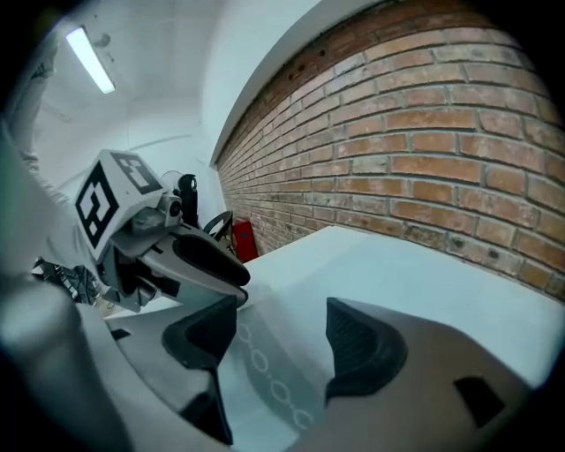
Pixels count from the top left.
Identify the one closer to the camera: the surface at (234, 283) or the surface at (198, 140).
surface at (234, 283)

How long would a straight line from the surface at (389, 128) to the surface at (199, 297) be (cm)? Digits only.
49.9

Find which of the surface at (389, 128) and the surface at (223, 316) lies farther from the camera.
surface at (389, 128)

How far does the camera sit from the surface at (199, 297) (cm)? Digits only.
9.7

camera to the surface at (270, 124) distance pls
Give it in cm. Digits only.
62.5

How far do you reckon the surface at (223, 316) is from the surface at (263, 190) (cm)? Digits only.
93.1

Range to the surface at (263, 190) (cm)? Digits only.
92.9

